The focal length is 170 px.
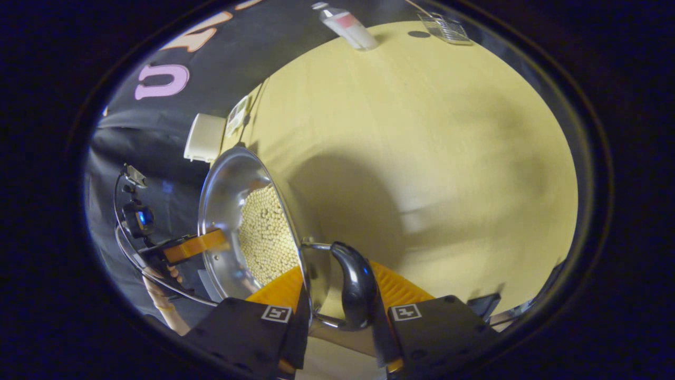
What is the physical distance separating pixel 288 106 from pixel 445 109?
328 millimetres

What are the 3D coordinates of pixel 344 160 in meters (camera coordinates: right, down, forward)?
(0.008, -0.056, 0.246)

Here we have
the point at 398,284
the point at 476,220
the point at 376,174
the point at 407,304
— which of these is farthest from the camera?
the point at 376,174

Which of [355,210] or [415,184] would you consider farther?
[355,210]

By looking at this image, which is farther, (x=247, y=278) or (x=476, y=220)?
(x=247, y=278)

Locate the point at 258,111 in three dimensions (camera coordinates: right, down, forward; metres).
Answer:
(-0.246, -0.289, 0.421)

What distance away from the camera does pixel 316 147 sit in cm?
27.8

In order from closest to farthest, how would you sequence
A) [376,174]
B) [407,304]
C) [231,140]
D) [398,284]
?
1. [407,304]
2. [398,284]
3. [376,174]
4. [231,140]

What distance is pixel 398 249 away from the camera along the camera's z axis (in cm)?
19.6

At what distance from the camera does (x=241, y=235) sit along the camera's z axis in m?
0.274

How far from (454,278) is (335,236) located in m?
0.185

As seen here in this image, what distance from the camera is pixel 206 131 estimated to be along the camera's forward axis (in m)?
0.517

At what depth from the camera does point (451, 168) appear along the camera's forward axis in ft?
0.546

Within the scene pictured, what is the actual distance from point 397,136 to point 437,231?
146mm

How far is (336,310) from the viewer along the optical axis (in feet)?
0.744

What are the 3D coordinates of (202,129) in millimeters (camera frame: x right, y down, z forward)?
(-586, -317, 499)

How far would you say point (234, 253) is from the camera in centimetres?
26.7

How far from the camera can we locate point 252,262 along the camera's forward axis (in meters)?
0.257

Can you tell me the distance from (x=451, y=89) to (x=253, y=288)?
19.30 inches

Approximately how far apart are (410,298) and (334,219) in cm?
18.6

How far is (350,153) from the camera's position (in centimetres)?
24.1

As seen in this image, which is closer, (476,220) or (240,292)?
(476,220)
